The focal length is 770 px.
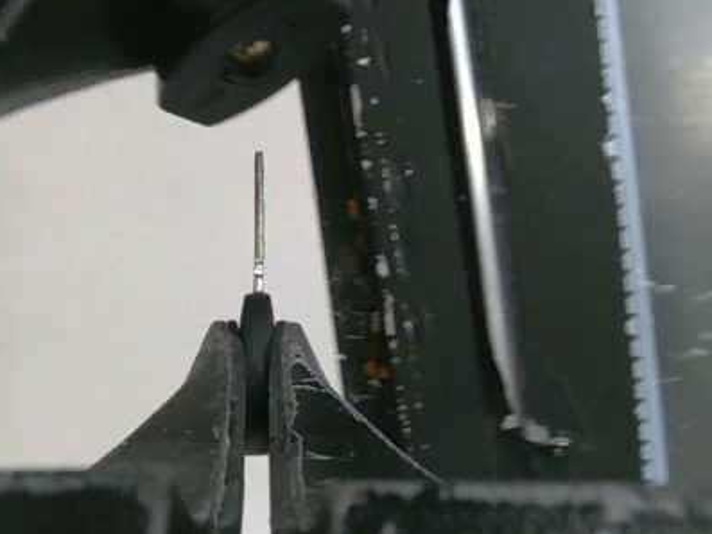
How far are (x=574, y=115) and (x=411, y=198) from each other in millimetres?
85

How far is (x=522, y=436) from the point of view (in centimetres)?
39.0

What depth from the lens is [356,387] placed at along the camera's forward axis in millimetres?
380

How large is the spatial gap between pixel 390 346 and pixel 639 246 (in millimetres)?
129

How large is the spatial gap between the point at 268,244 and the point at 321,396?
0.846 ft

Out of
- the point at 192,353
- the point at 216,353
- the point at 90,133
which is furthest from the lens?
the point at 192,353

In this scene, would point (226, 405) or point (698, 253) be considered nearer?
point (226, 405)

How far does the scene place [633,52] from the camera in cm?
37.2

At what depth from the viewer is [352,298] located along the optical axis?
373 millimetres

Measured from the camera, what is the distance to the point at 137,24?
0.654ft

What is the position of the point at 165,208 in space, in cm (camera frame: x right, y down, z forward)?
(-8.8, -2.7, 34.6)

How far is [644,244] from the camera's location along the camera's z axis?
15.24 inches

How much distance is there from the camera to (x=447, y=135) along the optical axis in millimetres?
363

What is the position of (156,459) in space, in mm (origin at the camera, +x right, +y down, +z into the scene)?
(-21, 20, 80)

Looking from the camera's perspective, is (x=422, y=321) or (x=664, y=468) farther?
(x=664, y=468)

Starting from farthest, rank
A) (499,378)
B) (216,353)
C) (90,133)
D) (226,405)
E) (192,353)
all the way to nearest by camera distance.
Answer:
1. (499,378)
2. (192,353)
3. (90,133)
4. (216,353)
5. (226,405)

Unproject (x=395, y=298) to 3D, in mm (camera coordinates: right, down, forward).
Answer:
(17, 15, 370)

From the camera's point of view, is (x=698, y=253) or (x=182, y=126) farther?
(x=698, y=253)

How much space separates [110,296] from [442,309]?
0.156 m

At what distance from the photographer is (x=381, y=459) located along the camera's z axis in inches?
3.32

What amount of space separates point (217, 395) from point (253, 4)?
0.334ft

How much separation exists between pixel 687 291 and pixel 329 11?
284mm

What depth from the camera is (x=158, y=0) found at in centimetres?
20.5
